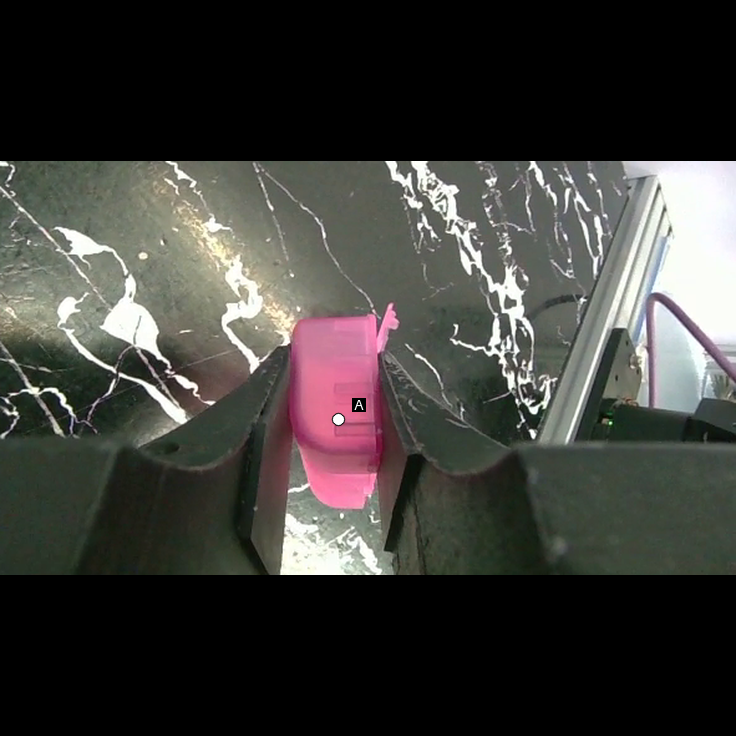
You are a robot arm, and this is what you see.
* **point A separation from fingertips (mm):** 33
